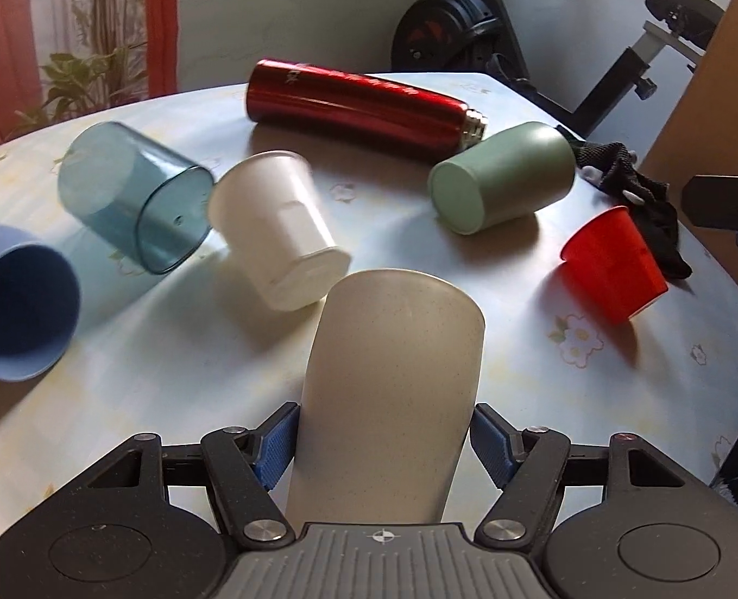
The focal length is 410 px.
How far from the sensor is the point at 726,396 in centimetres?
23.3

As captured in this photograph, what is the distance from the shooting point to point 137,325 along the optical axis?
197mm

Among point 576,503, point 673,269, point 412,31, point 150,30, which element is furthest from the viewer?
point 412,31

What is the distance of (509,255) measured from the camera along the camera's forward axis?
28.2 cm

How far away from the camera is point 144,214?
0.586ft

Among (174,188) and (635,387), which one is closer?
(174,188)

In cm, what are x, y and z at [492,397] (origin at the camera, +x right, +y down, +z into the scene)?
(6.6, 5.2, 20.7)

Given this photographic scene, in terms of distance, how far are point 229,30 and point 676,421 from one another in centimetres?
144.2

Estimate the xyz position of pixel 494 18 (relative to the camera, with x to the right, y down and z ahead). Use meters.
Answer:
(0.341, -0.791, 0.897)

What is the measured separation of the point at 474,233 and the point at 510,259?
0.033 meters

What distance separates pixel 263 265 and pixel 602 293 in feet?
0.723

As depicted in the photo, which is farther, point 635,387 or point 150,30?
point 150,30

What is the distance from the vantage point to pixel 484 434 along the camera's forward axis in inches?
4.80

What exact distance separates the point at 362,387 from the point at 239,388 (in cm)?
9.1

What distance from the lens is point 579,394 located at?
21.6 centimetres

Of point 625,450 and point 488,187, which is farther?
point 488,187

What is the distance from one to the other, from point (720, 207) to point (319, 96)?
11.60 inches

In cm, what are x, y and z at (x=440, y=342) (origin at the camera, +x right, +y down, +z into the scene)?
(2.3, 1.3, 12.7)

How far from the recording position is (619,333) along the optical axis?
0.253m

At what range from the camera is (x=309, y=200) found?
20.2cm

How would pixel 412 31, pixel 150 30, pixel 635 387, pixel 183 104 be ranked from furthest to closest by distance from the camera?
1. pixel 412 31
2. pixel 150 30
3. pixel 183 104
4. pixel 635 387

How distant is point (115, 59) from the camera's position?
2.221 ft

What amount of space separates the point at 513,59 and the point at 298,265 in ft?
3.459
